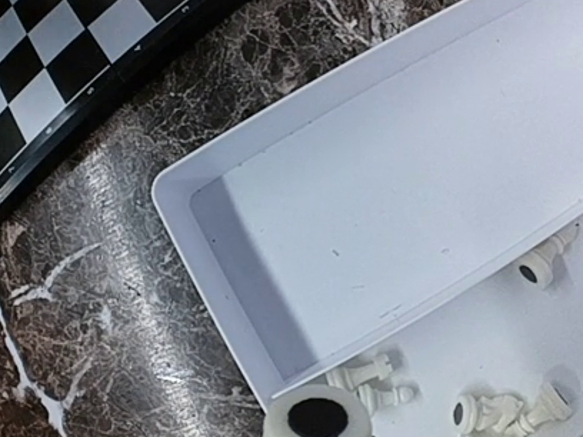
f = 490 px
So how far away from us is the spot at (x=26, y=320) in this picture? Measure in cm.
About 24.6 cm
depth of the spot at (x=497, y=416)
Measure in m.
About 0.190 m
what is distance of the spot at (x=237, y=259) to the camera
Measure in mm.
About 225 mm
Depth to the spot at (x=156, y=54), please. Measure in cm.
About 23.5 cm
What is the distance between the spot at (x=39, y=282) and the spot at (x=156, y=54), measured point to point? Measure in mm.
About 139 mm
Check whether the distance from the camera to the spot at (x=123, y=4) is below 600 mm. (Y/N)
Y
